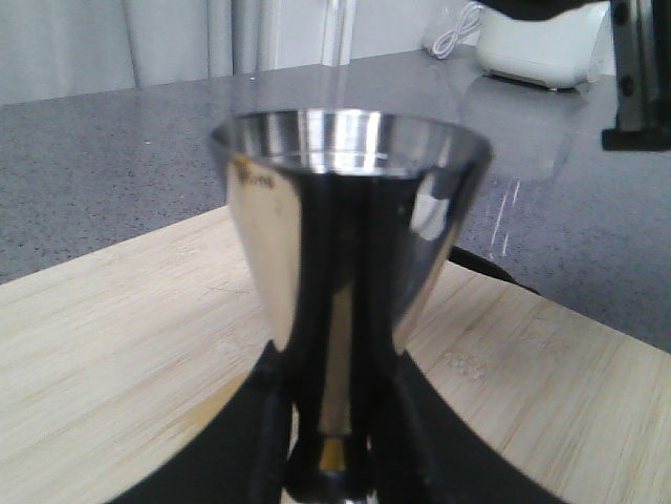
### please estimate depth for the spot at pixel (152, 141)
approximately 484 mm

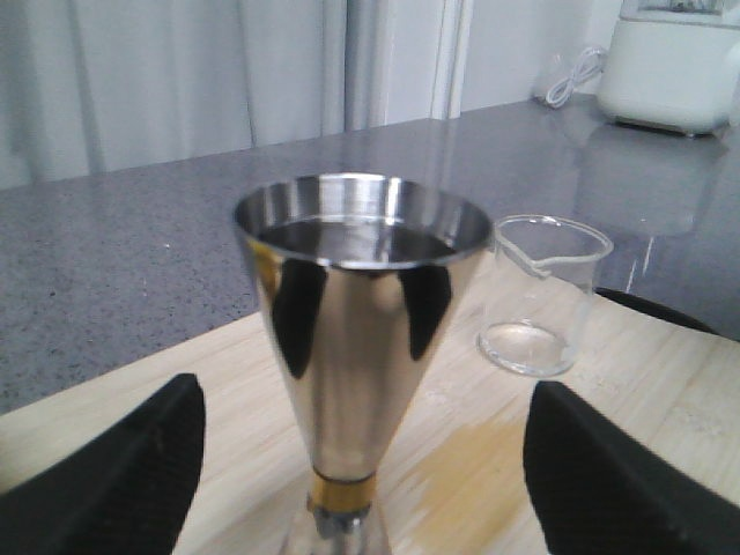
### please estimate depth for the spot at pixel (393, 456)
approximately 210 mm

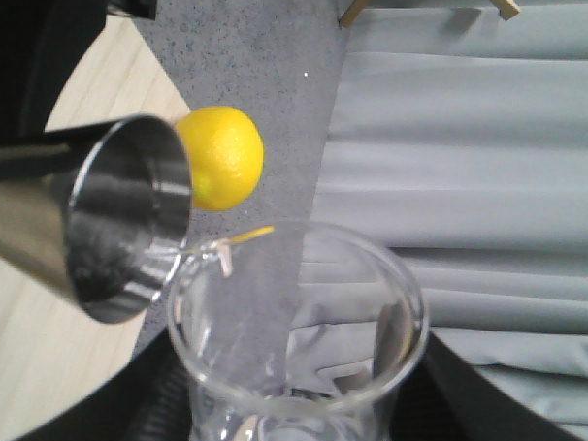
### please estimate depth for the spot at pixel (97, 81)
approximately 268 mm

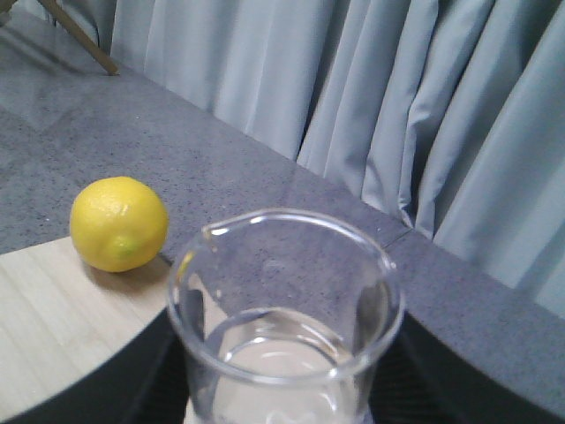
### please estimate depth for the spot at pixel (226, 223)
approximately 107 mm

